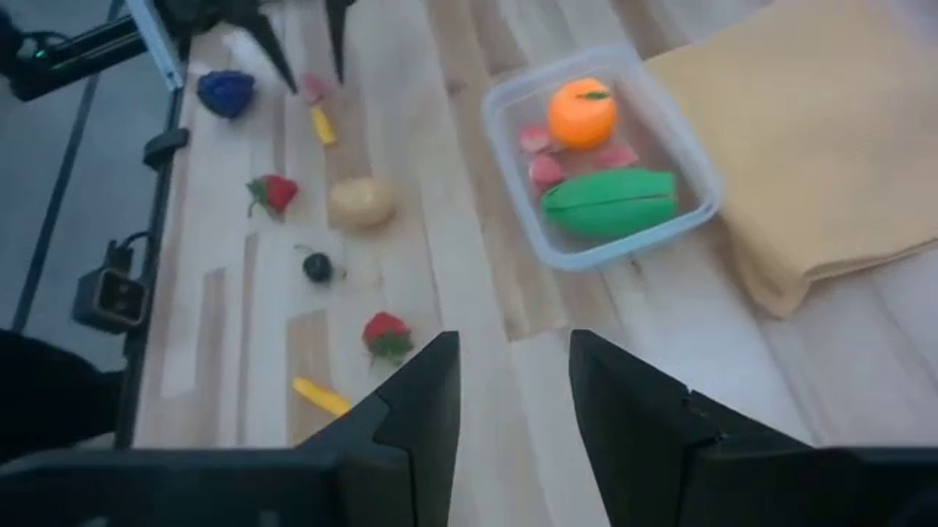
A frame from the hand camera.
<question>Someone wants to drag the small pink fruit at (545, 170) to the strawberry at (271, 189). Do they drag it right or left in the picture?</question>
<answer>Left.</answer>
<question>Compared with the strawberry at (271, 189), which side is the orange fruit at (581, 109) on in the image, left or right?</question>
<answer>Right.</answer>
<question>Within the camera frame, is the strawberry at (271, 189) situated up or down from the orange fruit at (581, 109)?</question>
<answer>Down.</answer>
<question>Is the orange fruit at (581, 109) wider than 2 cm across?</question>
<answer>Yes.</answer>
